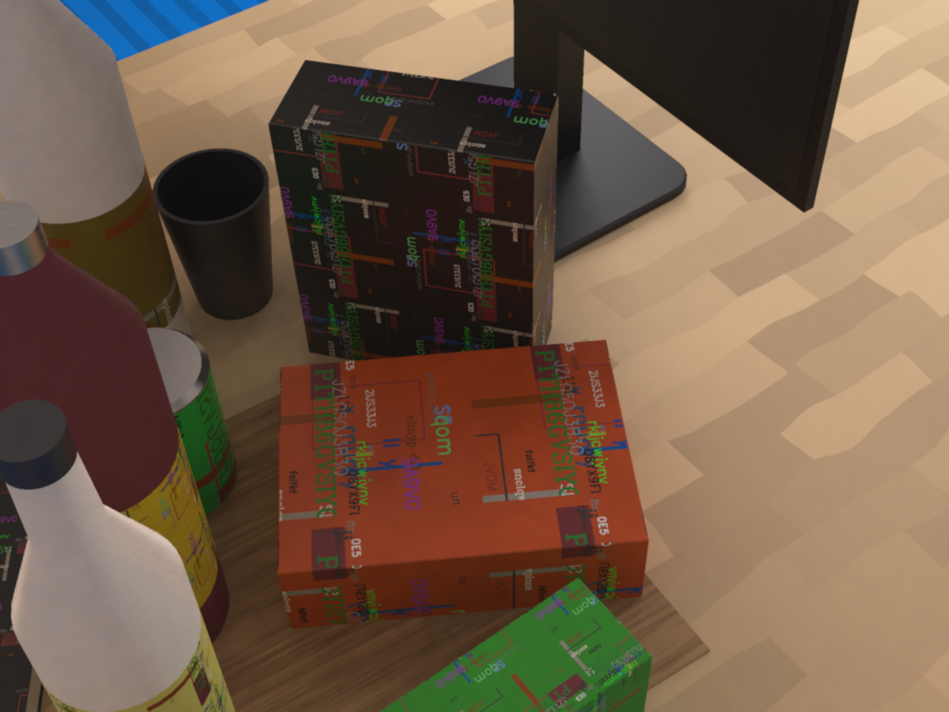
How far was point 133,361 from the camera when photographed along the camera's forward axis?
1.964 feet

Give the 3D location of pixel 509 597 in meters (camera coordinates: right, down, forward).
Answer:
(0.021, 0.142, 0.766)

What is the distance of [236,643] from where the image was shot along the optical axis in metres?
0.765

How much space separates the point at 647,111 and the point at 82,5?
1547mm

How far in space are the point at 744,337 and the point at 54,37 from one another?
49.3 cm

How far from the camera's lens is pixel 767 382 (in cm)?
89.0

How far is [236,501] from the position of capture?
0.834 m

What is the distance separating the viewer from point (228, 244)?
34.57 inches

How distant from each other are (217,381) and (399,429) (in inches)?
6.93

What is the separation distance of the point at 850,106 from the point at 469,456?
20.45 inches

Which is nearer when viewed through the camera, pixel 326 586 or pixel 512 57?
pixel 326 586

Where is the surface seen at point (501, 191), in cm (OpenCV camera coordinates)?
(1.6, -9.6, 76.1)

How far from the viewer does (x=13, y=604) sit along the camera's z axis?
0.562 meters

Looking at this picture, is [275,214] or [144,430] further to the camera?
[275,214]

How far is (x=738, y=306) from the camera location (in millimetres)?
939

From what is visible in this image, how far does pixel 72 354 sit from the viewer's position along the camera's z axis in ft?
1.888

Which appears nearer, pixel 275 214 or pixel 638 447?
pixel 638 447
